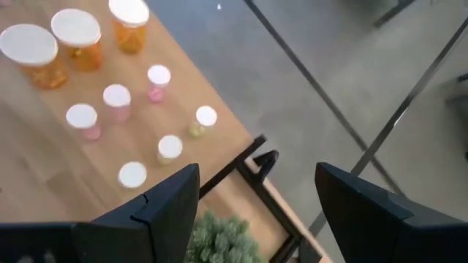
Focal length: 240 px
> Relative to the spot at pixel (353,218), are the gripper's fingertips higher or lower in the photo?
In the photo, the gripper's fingertips appear higher than the spot at pixel (353,218).
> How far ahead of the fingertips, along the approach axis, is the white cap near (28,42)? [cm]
15.7cm more.
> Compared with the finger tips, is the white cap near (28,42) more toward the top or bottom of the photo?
The white cap near (28,42) is closer to the top edge than the finger tips.
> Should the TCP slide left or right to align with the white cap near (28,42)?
My answer: left.
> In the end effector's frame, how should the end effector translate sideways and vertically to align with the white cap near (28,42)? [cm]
Move 22.4cm to the left and 5.8cm up.
